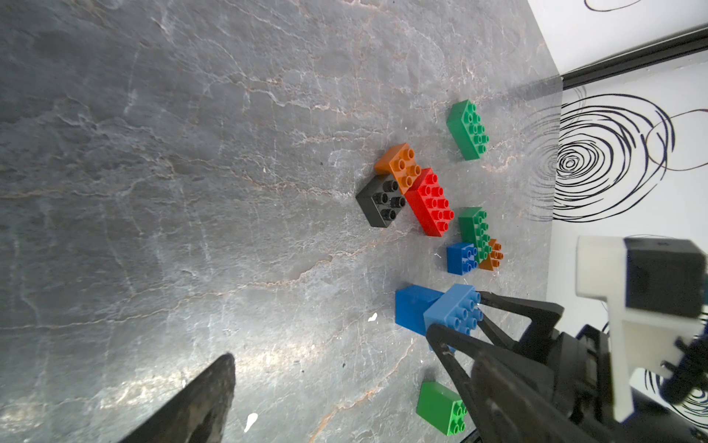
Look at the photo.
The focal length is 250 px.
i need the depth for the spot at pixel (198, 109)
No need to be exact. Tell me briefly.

Roughly 5in from the viewpoint.

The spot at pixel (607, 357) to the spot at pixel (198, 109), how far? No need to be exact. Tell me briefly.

About 12in apart.

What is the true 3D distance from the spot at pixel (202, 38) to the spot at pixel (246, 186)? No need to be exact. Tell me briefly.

Looks like 3in.

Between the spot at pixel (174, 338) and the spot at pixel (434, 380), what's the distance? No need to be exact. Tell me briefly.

Best guess: 11in.

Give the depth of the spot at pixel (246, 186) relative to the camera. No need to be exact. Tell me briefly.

That's 6in.

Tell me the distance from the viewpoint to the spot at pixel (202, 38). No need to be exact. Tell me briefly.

5in or so.

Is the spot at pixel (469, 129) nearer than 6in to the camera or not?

No

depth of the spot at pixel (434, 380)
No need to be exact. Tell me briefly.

12in, roughly.

